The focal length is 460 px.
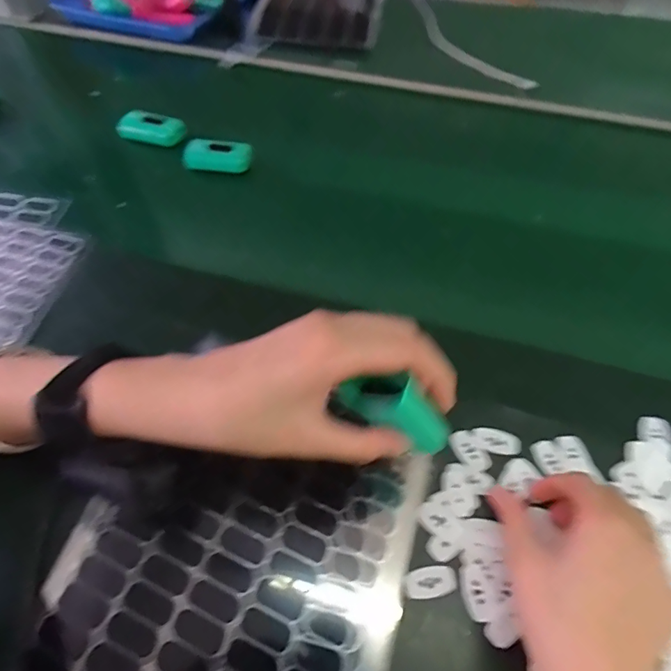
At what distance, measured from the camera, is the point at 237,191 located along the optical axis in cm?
53.5

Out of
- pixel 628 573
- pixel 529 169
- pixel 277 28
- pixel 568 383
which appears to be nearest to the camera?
pixel 628 573

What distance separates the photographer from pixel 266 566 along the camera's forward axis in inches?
11.08

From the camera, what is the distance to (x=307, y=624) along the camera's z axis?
267 mm

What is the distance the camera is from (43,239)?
1.395 ft

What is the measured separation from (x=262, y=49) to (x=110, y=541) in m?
0.658

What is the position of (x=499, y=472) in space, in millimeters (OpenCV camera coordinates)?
(116, 97, 323)

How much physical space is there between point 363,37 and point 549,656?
2.444ft

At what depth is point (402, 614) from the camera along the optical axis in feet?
0.908

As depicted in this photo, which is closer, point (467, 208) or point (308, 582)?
point (308, 582)

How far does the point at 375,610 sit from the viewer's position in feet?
0.898

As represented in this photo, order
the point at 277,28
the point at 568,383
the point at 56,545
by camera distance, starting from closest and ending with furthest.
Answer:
1. the point at 56,545
2. the point at 568,383
3. the point at 277,28

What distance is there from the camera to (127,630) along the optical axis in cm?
26.1

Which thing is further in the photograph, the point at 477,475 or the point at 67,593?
the point at 477,475

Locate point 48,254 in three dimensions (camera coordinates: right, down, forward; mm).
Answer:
(-263, -74, 418)

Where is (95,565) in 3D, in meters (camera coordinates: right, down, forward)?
(-0.147, 0.141, 0.279)

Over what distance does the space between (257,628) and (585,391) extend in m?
0.311

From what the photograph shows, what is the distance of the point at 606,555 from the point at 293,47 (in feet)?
2.308

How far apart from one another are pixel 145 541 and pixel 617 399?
0.375 meters

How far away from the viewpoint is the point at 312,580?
0.279 m

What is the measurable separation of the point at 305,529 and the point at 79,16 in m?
0.851

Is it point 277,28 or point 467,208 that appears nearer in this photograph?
point 467,208

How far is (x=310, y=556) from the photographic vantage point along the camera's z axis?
0.936 feet
